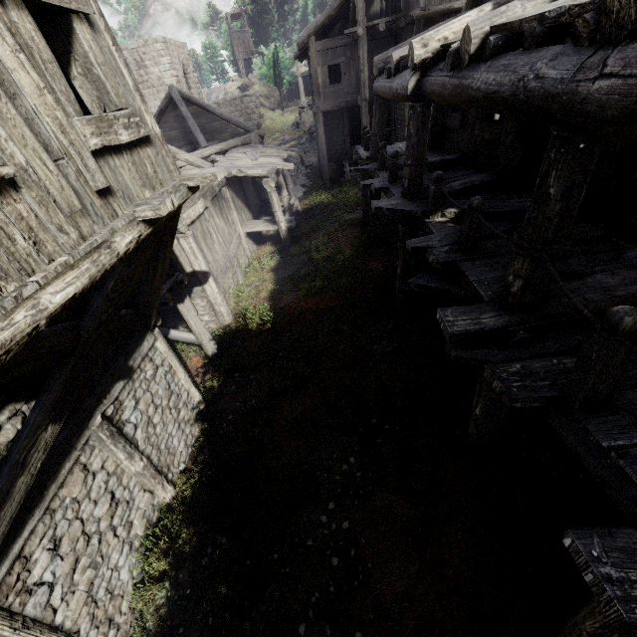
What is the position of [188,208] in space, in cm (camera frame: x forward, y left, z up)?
(1127, 459, 389)

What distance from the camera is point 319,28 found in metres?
17.0

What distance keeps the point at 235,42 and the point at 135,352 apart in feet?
228

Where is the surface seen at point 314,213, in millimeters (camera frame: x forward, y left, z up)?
(18625, 262, 6140)

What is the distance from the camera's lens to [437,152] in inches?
391

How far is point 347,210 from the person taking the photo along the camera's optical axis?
1712 cm

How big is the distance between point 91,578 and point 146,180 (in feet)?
19.4

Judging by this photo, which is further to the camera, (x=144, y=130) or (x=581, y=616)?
(x=144, y=130)

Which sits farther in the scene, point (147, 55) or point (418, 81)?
point (147, 55)

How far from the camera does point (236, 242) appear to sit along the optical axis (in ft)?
49.1

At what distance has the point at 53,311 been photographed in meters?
2.58

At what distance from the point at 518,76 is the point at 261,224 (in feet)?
46.0

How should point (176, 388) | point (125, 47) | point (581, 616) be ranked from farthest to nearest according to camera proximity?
point (125, 47) > point (176, 388) > point (581, 616)

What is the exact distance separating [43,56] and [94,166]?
0.98 metres

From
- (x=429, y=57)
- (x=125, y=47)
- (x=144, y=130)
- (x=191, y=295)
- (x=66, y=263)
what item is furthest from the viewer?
(x=125, y=47)

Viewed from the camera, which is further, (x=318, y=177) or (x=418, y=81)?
(x=318, y=177)

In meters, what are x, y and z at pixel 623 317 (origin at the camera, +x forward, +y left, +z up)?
(2.26, -2.16, 0.01)

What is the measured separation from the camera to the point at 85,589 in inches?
185

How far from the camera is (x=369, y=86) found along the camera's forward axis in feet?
60.6

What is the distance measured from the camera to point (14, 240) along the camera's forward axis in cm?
247

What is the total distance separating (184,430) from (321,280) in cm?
704

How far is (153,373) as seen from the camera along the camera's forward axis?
23.1 feet

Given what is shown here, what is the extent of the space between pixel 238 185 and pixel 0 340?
15.9 meters
